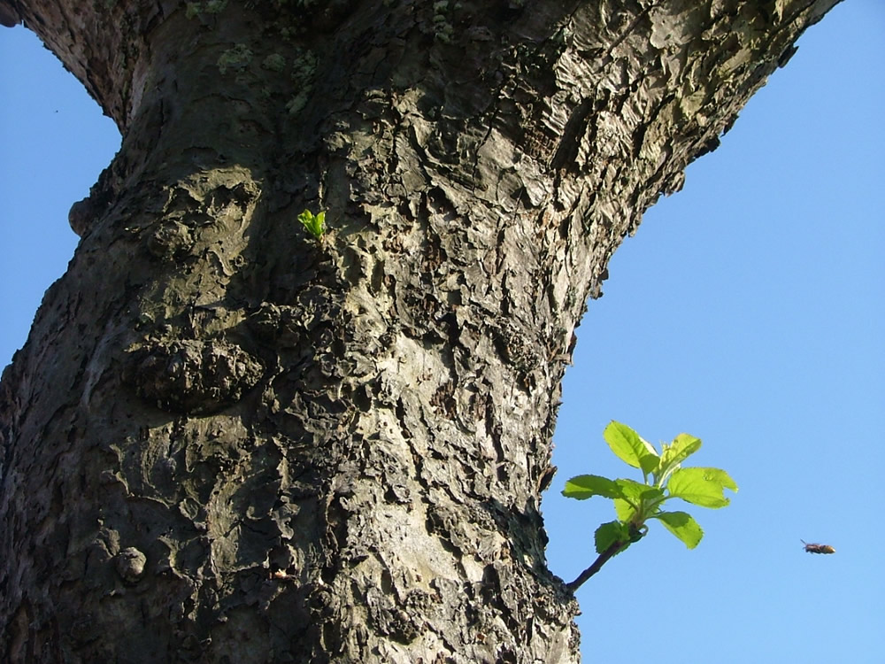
Query: Between the small green sprout on bark at <649, 492> and the green leaf at <701, 486>, how far is it? Answer in a sentence.
Result: distance from the green leaf at <701, 486> to the small green sprout on bark at <649, 492> is roughly 1.3 inches
Query: Range to the small green sprout on bark at <649, 492>? Answer in a sentence.
Result: The distance from the camera to the small green sprout on bark at <649, 492> comes out to 31.1 inches.
Query: The thin twig at <597, 565> and the spot at <432, 180>: distance? Answer in a sentence.
Result: The thin twig at <597, 565> and the spot at <432, 180> sit about 9.6 inches from each other.
Query: Checking: how far is the thin twig from my camera right now? Answer in a sentence.
Result: From the lens, the thin twig is about 31.0 inches away.
Query: How far from the camera would you say the green leaf at <701, 486> is? Answer in a sentence.
Result: In this image, the depth of the green leaf at <701, 486> is roughly 31.6 inches.
